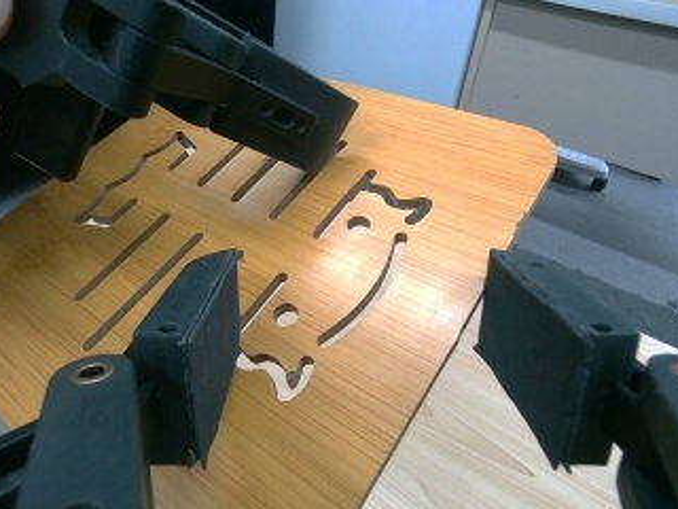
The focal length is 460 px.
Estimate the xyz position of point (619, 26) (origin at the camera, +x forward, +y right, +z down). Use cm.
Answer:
(114.3, 68.6, -55.8)

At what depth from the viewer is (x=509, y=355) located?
0.284 feet

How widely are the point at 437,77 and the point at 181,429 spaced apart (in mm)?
1523

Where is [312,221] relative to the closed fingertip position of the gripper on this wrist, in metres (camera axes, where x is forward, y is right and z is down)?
(0.001, -0.011, -0.017)

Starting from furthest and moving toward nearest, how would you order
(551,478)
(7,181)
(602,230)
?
(602,230)
(7,181)
(551,478)

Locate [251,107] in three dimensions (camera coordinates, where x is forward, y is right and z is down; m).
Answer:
(0.108, -0.021, -0.035)

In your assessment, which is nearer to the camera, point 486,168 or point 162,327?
point 162,327

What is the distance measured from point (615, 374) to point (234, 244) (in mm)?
82

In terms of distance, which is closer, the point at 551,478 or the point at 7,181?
the point at 551,478

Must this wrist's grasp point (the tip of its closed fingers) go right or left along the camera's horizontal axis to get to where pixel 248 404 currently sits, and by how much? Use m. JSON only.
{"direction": "left", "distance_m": 0.022}

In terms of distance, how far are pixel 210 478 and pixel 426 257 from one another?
0.197 ft

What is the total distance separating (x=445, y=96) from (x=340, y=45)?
1.346 feet

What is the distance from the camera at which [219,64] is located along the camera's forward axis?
0.097 meters

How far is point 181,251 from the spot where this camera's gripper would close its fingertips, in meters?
0.046

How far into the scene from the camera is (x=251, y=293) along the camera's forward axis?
0.101 m

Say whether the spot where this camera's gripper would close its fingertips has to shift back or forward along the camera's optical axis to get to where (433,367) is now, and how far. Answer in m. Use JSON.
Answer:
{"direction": "back", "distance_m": 0.026}

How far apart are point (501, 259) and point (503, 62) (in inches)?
56.44

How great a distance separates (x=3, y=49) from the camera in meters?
0.090

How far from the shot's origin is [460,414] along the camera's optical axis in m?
0.329

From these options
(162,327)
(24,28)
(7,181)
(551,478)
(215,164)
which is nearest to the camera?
(162,327)

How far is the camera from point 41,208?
5.65 inches

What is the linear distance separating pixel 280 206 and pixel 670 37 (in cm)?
135.4

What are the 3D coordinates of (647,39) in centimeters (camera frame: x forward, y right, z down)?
(112.6, 74.1, -51.7)

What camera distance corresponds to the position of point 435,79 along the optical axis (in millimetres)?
1443

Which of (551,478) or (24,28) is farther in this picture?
(551,478)

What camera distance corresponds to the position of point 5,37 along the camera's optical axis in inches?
3.56

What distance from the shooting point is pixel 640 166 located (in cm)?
127.0
